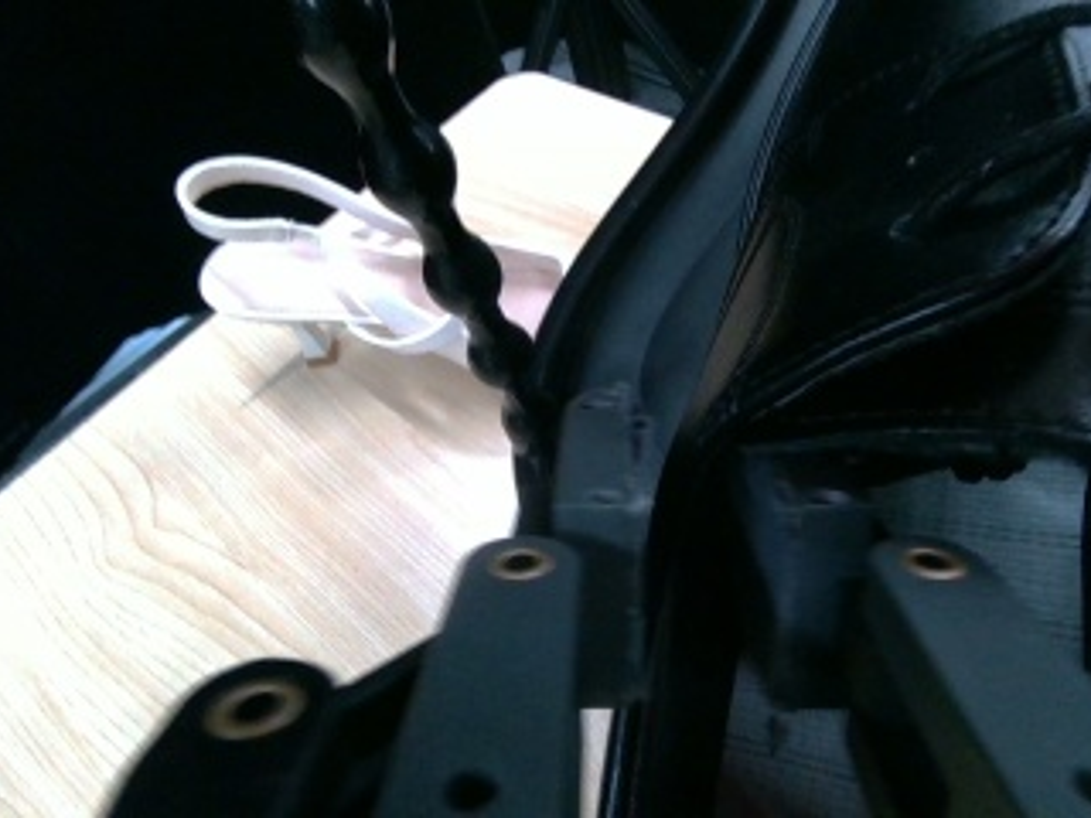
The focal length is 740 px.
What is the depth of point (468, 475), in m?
0.337
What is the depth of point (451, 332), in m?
0.308
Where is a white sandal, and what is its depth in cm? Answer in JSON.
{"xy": [308, 277], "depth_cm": 33.5}
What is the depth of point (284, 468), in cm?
35.5
